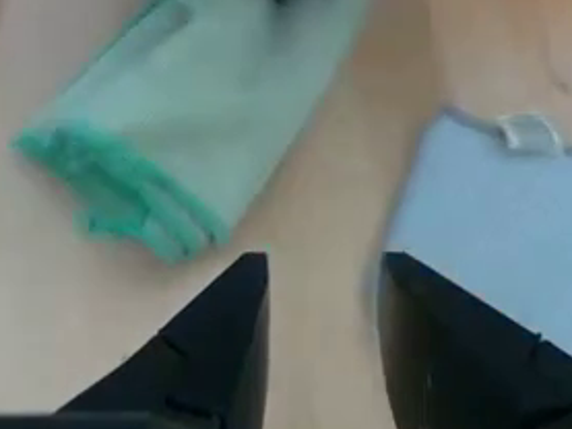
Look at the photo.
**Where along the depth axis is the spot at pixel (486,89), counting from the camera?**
35.3 centimetres

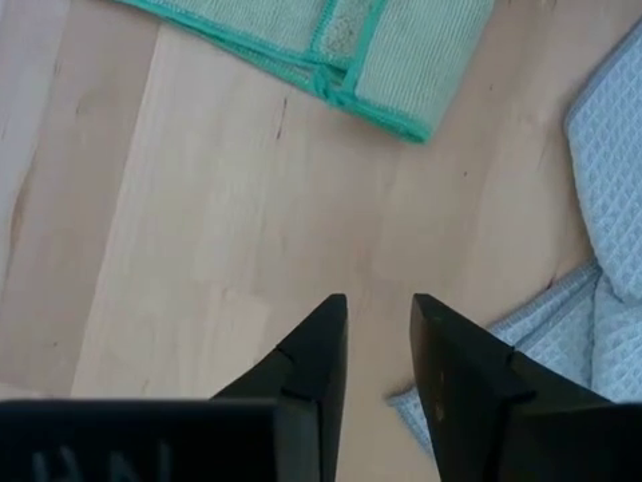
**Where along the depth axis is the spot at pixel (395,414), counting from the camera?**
23.2 centimetres

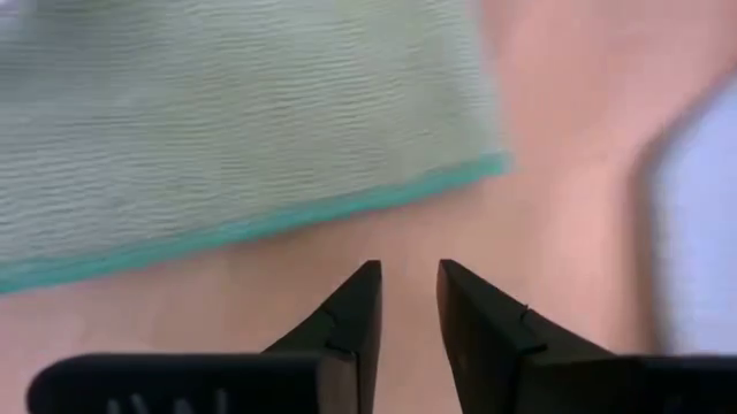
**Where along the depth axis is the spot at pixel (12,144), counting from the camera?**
9.5 centimetres

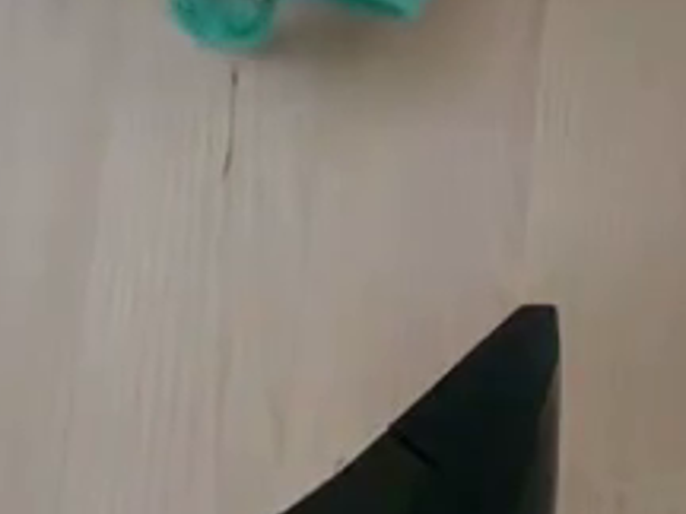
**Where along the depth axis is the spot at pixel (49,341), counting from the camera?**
23.7 centimetres

